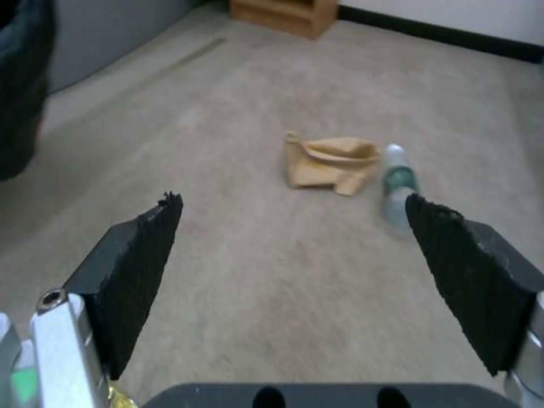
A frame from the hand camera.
the point at x=106, y=362 depth (from camera) (cm): 7.4
farther one between the point at x=45, y=280 and the tan paper bag @ x=329, y=161: tan paper bag @ x=329, y=161
the small bottle @ x=399, y=187 z distance from camera (cm): 46.6
depth reading for the point at x=404, y=32 (cm): 123.5
the point at x=468, y=33 z distance from camera (cm): 113.7
estimated depth of the point at x=225, y=299 (cm): 39.0
the point at x=27, y=108 z-depth (cm): 31.7
depth reading for the point at x=324, y=351 (cm): 35.1
